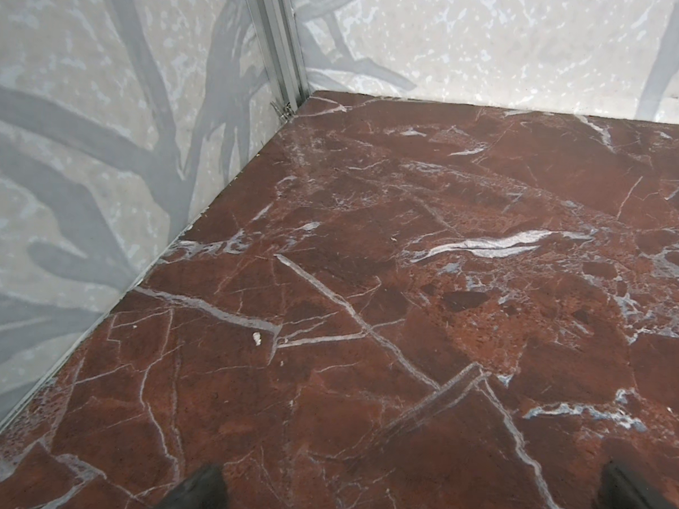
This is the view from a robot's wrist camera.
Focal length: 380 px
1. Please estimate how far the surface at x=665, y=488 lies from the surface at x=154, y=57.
Roughly 42.3 cm
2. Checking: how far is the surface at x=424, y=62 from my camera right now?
Roughly 41.0 cm
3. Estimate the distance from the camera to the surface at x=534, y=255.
Roughly 23.1 cm
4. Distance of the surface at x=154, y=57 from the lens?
Roughly 34.4 cm
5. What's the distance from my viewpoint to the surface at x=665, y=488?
Roughly 13.4 cm
